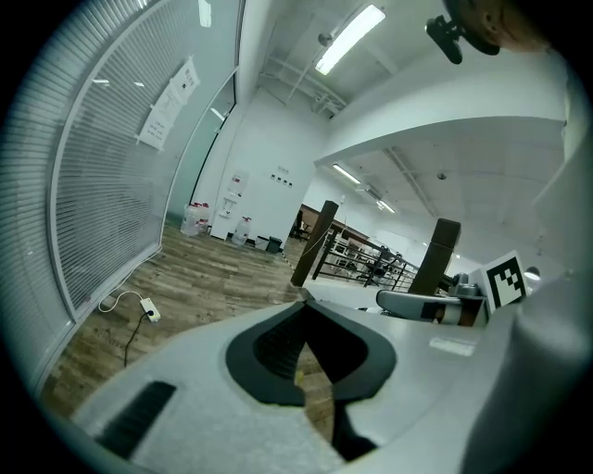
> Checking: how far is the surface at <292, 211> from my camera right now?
298.5 cm
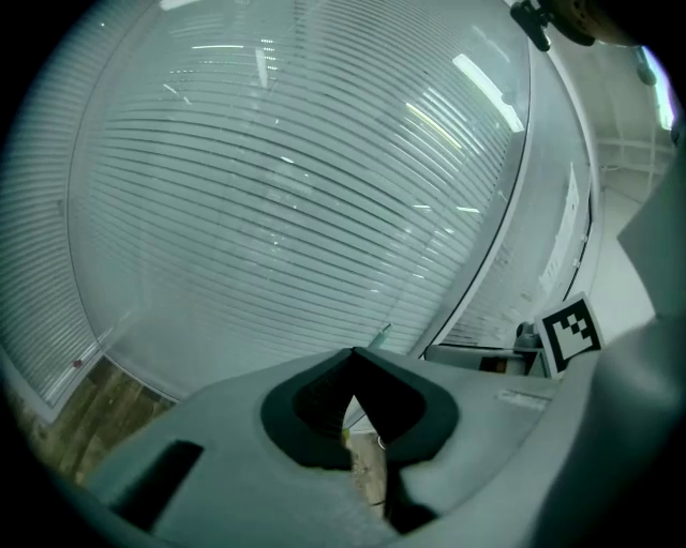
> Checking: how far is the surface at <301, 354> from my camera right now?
37.5 cm
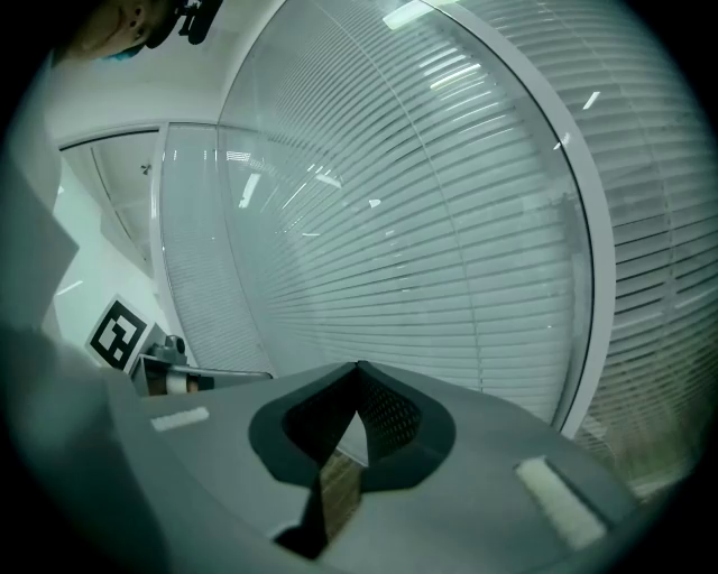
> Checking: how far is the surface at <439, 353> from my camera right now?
28.7 cm
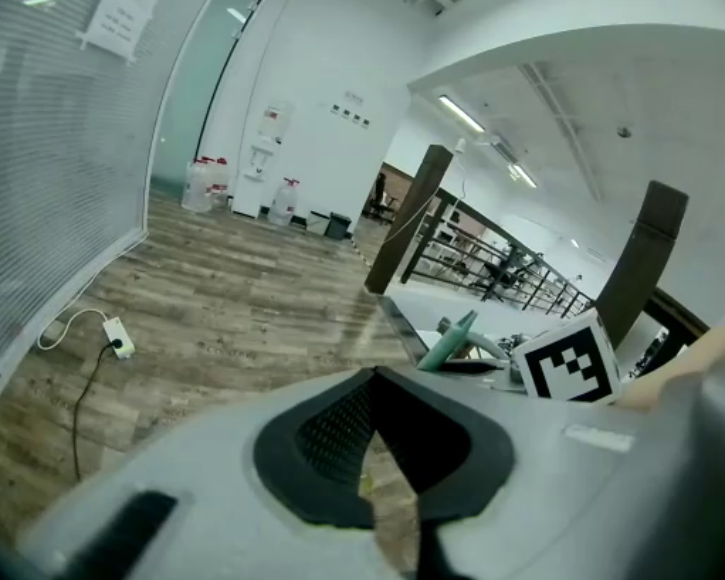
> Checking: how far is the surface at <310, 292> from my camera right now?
147.5 cm
